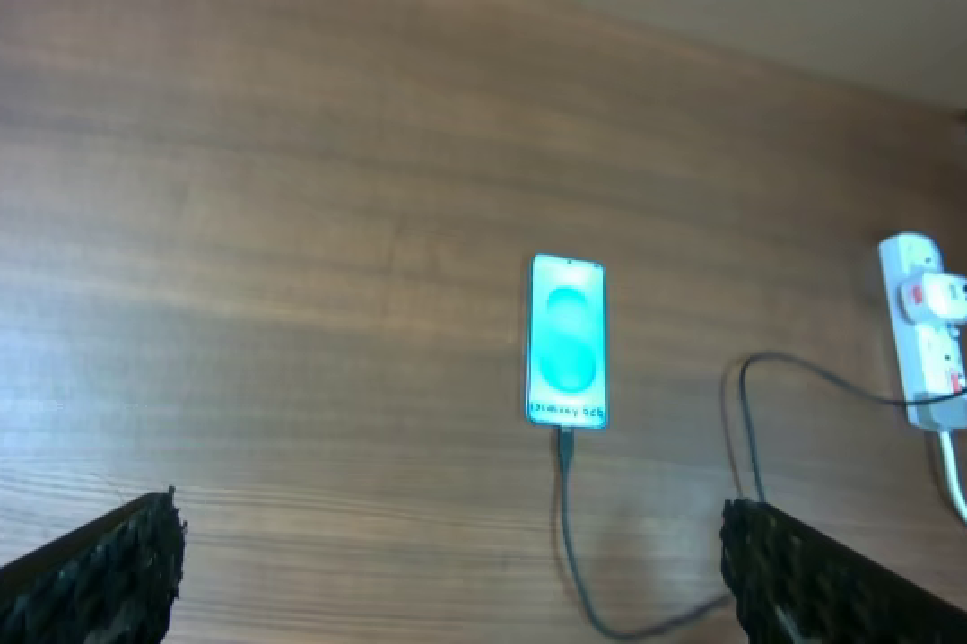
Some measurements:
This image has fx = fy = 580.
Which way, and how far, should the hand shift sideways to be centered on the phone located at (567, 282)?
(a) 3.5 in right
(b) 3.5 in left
a

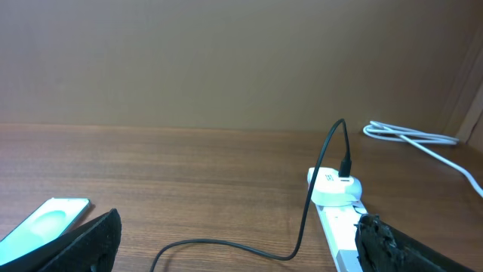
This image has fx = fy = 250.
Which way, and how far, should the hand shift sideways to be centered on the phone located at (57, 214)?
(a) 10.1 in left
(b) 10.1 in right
a

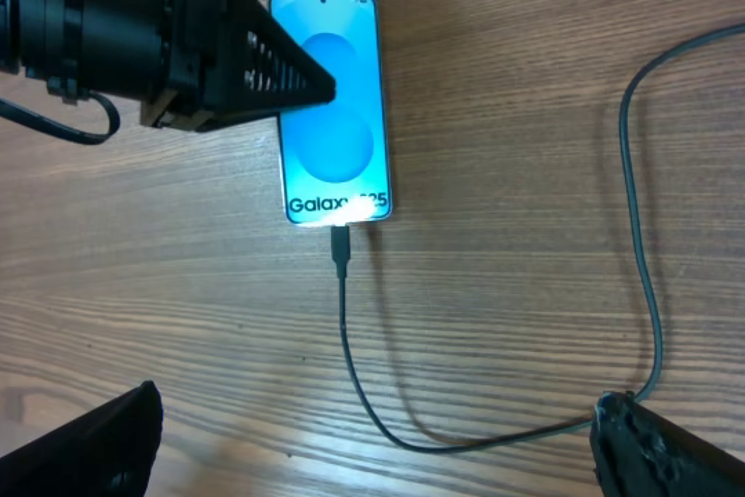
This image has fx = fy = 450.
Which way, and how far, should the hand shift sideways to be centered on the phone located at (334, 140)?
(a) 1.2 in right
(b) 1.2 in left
b

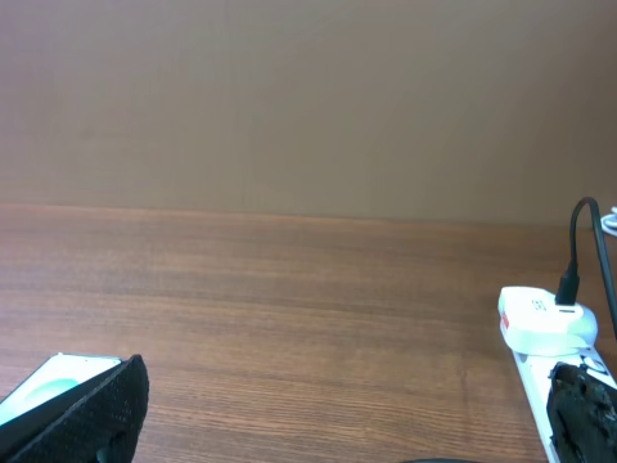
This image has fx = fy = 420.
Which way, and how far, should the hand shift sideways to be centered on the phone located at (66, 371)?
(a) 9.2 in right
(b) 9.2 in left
b

